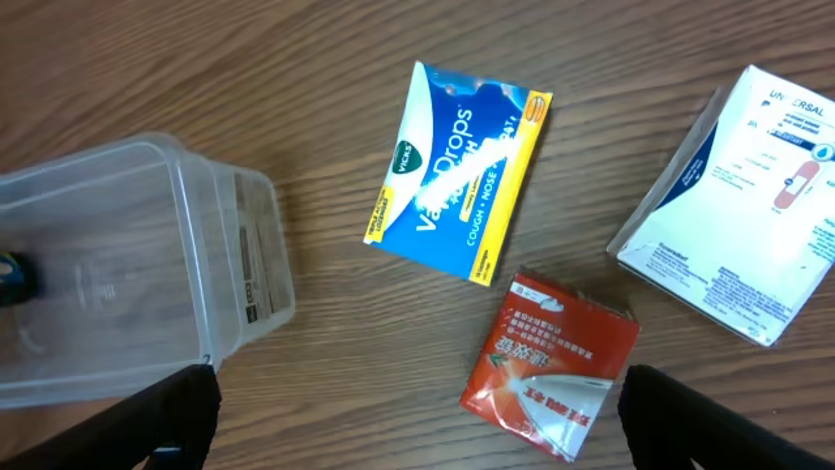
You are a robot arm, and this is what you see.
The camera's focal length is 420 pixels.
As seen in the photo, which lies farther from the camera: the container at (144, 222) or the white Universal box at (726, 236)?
the container

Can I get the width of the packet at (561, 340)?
68mm

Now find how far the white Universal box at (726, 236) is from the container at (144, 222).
398mm

